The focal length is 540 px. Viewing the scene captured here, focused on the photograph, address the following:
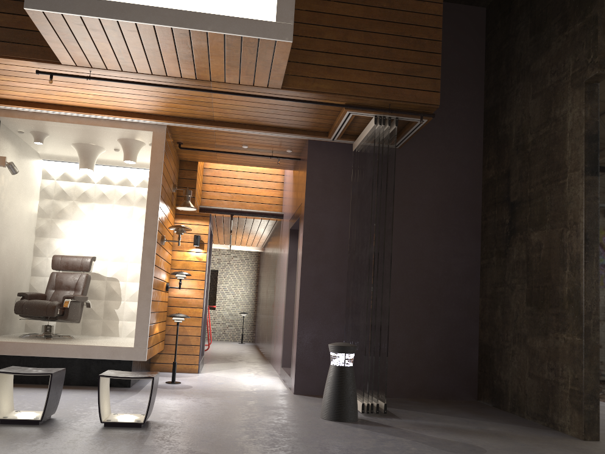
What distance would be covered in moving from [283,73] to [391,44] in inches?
50.1

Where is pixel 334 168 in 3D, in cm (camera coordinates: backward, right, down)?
(-667, 39, -71)

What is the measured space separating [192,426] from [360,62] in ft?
12.1

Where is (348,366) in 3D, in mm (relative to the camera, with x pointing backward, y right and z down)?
(-4908, 421, 1281)

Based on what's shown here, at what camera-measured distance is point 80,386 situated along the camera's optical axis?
591 cm

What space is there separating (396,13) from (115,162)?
435 cm

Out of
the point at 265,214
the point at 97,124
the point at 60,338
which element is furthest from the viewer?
the point at 265,214

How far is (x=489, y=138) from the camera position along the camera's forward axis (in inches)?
269

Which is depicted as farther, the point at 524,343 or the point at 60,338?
the point at 60,338

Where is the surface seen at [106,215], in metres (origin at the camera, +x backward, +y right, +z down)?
(-7.69, -2.78, -0.17)

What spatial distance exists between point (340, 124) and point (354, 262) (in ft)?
4.96

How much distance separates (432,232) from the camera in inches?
264

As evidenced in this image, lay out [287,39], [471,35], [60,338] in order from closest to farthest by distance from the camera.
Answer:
[287,39] → [60,338] → [471,35]

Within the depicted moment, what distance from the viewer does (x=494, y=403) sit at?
6.07 meters

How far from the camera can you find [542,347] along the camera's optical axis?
17.2ft

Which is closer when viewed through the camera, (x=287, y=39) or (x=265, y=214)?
(x=287, y=39)

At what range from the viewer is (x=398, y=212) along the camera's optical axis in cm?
669

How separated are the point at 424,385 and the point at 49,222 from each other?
552cm

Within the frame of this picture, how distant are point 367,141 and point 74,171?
4388mm

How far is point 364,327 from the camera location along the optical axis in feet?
17.3

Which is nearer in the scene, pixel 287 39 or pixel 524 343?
pixel 287 39

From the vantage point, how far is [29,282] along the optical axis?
7.40 metres

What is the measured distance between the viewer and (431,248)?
669 centimetres
